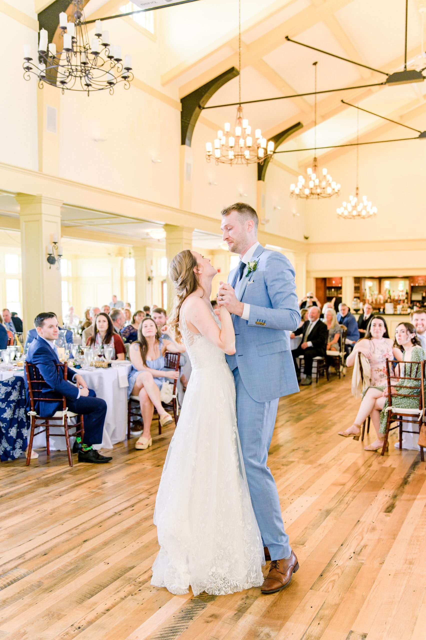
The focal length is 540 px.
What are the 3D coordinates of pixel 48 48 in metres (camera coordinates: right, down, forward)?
(-2.09, -3.45, 6.90)

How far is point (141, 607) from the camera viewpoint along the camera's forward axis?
8.20 feet

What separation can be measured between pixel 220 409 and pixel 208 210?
10.2 m

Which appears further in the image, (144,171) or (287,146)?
(287,146)

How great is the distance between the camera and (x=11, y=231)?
15.0m

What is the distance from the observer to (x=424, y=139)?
13.0 m

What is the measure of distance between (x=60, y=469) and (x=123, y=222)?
26.6 feet

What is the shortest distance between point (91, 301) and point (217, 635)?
19335mm

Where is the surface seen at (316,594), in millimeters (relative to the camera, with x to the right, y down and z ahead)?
(494, 1314, 2607)

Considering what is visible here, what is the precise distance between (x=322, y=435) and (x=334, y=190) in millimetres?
8958

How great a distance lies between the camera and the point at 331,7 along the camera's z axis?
9.80 metres

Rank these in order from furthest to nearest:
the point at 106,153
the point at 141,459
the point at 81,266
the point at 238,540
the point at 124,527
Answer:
the point at 81,266
the point at 106,153
the point at 141,459
the point at 124,527
the point at 238,540

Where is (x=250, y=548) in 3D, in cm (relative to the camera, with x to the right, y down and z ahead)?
(18, 109, 258)

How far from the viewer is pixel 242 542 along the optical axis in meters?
2.56

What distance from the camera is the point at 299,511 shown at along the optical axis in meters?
3.69

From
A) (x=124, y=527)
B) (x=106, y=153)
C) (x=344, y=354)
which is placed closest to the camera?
(x=124, y=527)

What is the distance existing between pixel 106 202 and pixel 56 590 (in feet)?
24.2

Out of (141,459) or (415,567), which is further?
(141,459)

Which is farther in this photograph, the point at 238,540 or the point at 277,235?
the point at 277,235

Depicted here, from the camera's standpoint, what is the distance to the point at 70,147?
8273mm

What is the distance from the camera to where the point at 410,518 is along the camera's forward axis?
3.57 m

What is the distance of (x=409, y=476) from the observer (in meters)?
4.48

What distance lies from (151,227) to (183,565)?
1159cm
